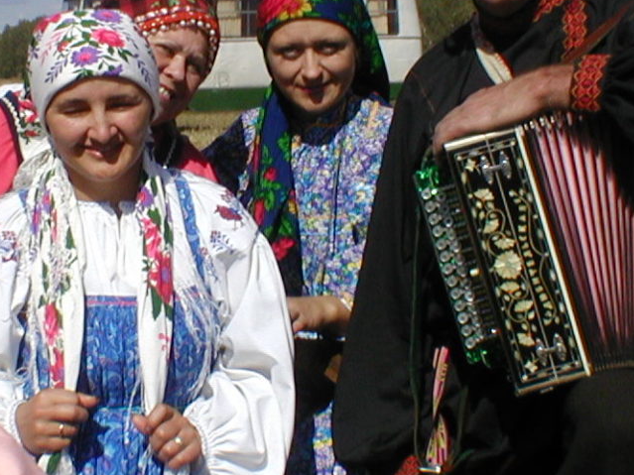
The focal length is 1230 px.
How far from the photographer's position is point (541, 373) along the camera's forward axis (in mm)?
3307

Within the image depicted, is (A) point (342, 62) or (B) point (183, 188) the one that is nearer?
(B) point (183, 188)

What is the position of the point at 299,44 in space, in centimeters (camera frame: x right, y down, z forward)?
(-6, -63, 398)

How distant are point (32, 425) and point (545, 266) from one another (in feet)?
4.51

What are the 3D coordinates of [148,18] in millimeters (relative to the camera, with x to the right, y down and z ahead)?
(-543, -709, 3912)

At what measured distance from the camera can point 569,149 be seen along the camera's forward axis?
10.8 ft

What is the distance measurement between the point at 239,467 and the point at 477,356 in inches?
29.8

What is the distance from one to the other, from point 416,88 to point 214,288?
92 centimetres

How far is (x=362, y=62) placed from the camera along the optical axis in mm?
4209

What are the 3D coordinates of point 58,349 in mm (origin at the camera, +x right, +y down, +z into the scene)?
(-659, 287, 3089)

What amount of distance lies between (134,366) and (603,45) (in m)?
1.53

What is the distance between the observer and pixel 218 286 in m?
3.29

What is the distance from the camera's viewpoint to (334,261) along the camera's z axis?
4133 mm

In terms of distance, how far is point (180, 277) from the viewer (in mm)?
3211

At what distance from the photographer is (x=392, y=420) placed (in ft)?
11.9

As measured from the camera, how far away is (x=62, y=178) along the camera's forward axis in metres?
3.24

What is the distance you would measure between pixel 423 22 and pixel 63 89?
43.2 m

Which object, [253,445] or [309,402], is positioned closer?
[253,445]

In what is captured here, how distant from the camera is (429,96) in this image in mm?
3680

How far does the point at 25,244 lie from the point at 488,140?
1238 mm

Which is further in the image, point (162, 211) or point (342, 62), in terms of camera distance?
point (342, 62)
